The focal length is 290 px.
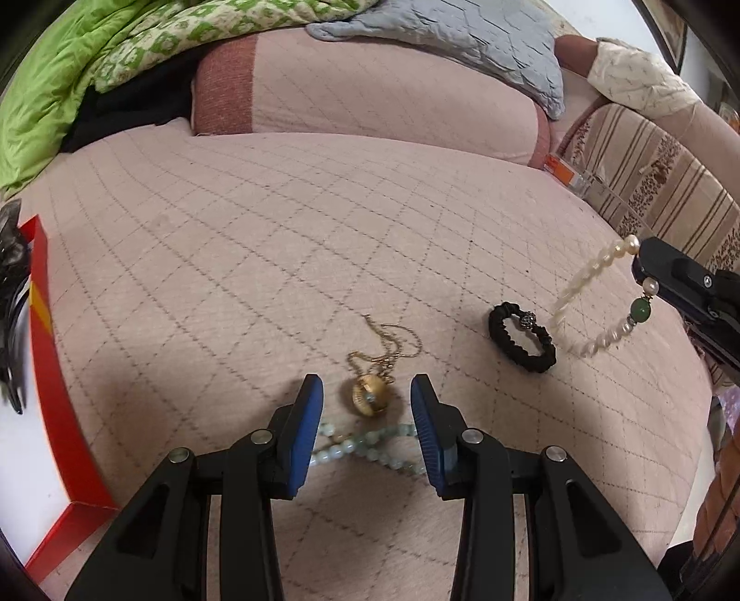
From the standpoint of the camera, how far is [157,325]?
0.407 feet

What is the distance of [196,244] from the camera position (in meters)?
0.167

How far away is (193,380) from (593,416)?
0.840ft

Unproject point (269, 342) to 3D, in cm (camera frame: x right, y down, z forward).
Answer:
(-5.0, 1.7, 13.7)

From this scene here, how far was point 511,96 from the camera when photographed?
0.446 meters

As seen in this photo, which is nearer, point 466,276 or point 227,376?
point 227,376

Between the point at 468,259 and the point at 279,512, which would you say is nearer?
the point at 279,512

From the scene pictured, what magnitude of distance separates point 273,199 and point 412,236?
0.396 ft

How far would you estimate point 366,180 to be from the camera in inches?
10.70

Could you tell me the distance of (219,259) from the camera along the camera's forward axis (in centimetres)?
16.3

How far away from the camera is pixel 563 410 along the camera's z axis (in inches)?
5.89

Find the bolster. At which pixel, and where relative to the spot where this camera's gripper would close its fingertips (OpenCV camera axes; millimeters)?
(370,97), offset (4, -379, 238)

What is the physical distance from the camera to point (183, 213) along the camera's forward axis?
18.4 cm

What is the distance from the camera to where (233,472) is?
60 mm

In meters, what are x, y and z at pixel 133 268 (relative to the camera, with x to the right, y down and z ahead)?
(-0.157, -0.027, 0.141)

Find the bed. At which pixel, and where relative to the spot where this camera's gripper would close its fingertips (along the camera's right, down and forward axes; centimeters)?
[287, 241], offset (-5.5, -8.2, 5.7)

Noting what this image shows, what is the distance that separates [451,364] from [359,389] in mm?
58

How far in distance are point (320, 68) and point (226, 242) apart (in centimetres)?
34.9

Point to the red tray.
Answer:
(51, 370)
